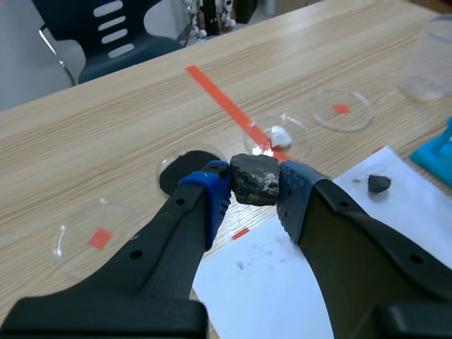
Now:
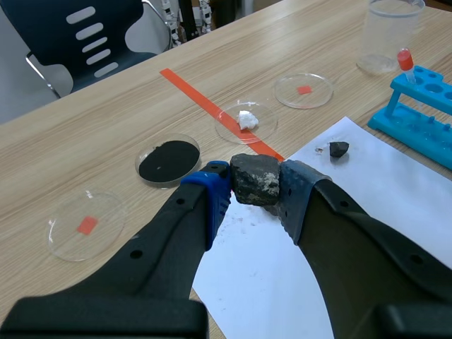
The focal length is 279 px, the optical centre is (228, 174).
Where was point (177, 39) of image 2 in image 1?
[195, 24]
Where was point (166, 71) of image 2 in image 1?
[192, 68]
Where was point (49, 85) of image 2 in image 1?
[61, 62]
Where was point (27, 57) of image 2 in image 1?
[41, 30]
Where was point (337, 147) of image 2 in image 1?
[378, 184]
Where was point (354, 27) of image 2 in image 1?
[396, 43]
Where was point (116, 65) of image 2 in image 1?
[131, 46]
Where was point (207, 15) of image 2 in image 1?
[228, 3]
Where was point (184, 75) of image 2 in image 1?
[212, 75]
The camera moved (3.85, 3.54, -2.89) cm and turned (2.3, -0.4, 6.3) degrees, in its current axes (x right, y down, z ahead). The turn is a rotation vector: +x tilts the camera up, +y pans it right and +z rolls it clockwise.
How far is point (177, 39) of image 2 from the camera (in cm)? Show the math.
Same point in image 1: (195, 24)
Lens distortion: small
Without the rotation = (195, 24) rotated by (-2.3, 0.4, -6.3) degrees = (182, 43)
Disparity in x = 182 - 177 = 5 px, too small to triangulate
Estimated depth ≈ 179.6 cm
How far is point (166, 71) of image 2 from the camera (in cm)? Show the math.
Same point in image 1: (192, 68)
Lens distortion: small
Without the rotation = (192, 68) rotated by (-2.3, 0.4, -6.3) degrees = (184, 85)
Disparity in x = 184 - 166 = 18 px
Pixels from centre = 184 - 228 = -44 px
Depth = (focal length × move right - pixels from centre × move ahead) / disparity = (279 × 3.85 - (-44) × (-2.89)) / 18 = (1074.15 - 127.16) / 18 = 946.99 / 18 = 52.6 cm
